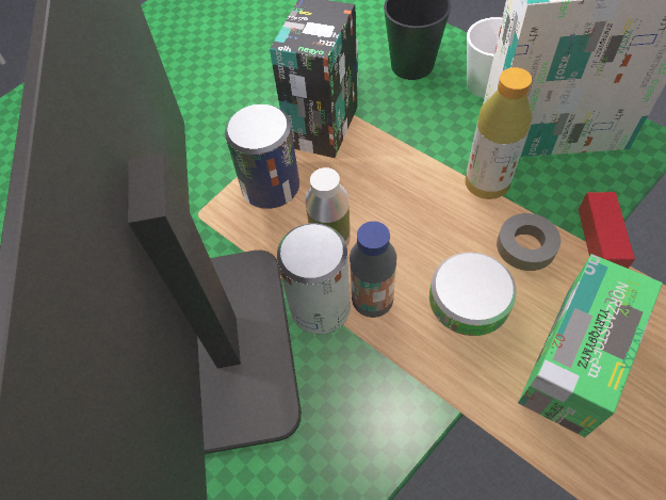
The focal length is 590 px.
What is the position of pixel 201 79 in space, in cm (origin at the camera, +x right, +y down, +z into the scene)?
(-19.2, -24.9, 85.4)

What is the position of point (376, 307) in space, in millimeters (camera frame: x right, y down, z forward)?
(45, 60, 622)

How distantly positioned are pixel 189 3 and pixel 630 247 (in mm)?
743

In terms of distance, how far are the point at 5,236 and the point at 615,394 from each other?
476 millimetres

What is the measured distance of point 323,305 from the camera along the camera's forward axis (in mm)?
572

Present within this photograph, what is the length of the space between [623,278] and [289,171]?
1.180ft

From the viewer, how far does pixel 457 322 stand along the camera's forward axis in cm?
60.5

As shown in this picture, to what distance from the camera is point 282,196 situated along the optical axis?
2.322 feet

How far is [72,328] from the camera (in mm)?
266

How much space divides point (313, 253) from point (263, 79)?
39.9cm

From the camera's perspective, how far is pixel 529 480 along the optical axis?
122.1 cm

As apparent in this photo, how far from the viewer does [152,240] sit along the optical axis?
1.314 ft

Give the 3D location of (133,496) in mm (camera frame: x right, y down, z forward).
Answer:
(-105, 130, 306)

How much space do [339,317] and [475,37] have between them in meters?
0.42

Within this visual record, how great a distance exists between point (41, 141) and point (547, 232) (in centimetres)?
54.4

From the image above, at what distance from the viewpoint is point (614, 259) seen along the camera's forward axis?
0.63 meters

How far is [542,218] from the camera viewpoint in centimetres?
67.5

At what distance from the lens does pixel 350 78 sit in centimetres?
72.9
